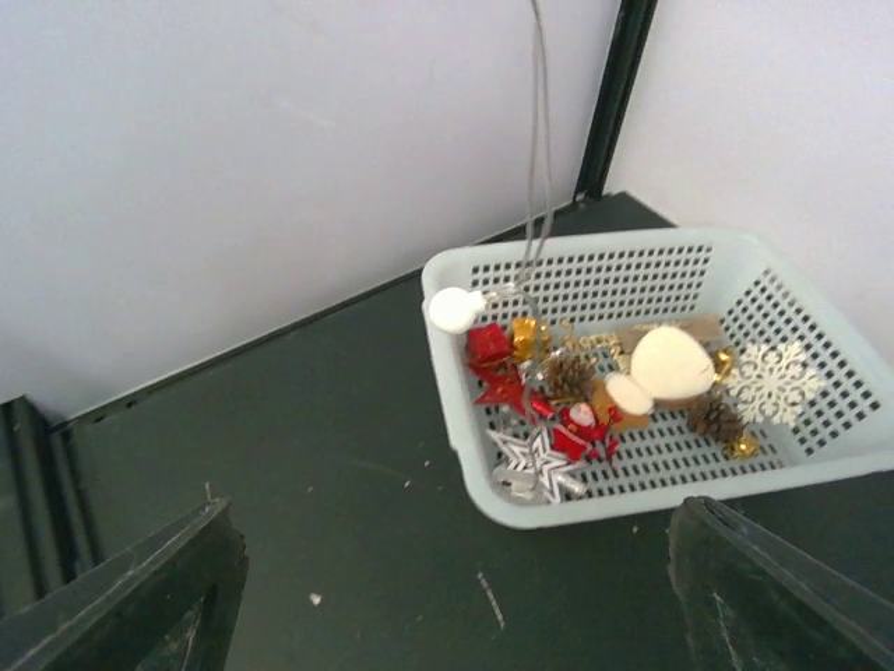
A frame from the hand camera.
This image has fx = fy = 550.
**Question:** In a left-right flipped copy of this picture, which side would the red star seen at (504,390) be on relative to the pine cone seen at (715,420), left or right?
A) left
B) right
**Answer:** B

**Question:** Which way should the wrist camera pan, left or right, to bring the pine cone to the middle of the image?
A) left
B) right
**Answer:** B

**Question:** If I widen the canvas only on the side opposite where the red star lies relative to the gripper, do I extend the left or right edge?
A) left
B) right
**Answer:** A

